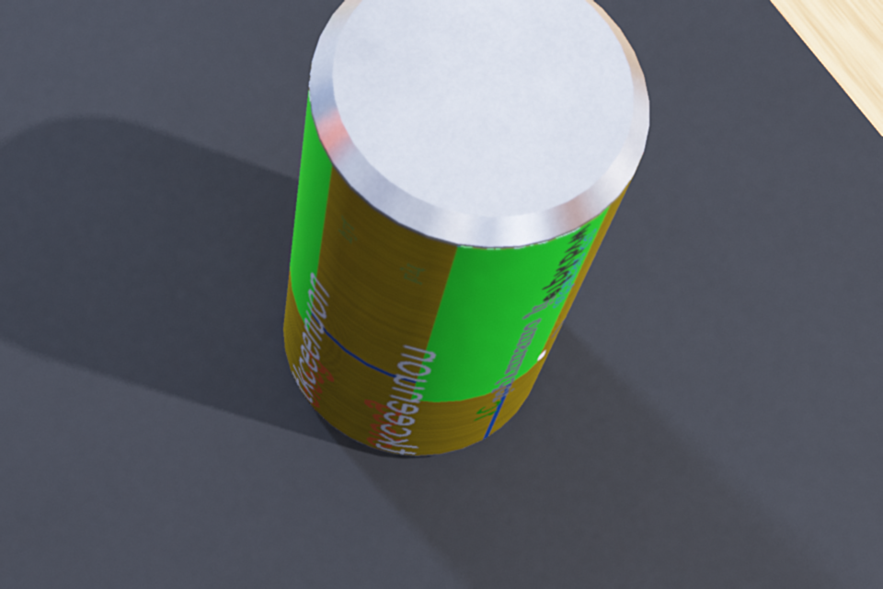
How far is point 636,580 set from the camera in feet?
1.317

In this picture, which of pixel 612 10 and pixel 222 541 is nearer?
pixel 222 541

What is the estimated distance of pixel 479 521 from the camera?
1.321 feet

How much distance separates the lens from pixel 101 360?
40.8cm

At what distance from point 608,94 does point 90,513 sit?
16.6cm

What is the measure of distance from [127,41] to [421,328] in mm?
158

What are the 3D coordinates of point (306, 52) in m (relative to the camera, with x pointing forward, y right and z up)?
(0.454, -0.037, 0.067)

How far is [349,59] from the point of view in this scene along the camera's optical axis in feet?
1.017

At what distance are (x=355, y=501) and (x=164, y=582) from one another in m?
0.050

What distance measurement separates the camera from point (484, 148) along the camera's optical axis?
1.002ft

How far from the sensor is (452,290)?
0.318 meters

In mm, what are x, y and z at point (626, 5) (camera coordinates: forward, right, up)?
(475, 54, 84)

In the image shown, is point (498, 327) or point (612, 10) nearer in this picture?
point (498, 327)

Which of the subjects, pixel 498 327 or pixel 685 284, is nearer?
pixel 498 327

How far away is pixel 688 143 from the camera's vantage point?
45.8 cm

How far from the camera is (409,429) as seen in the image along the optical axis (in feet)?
1.269

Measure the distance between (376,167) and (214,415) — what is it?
125mm
